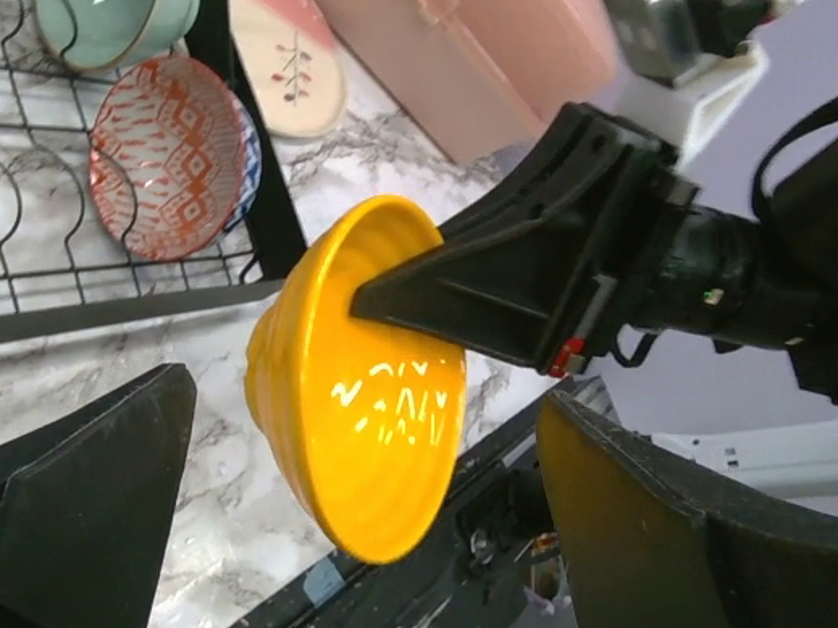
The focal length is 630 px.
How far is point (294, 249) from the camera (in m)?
0.440
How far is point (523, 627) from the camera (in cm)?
58.7
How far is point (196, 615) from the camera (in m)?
0.369
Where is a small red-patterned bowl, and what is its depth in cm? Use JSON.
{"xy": [165, 155], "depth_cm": 41.6}
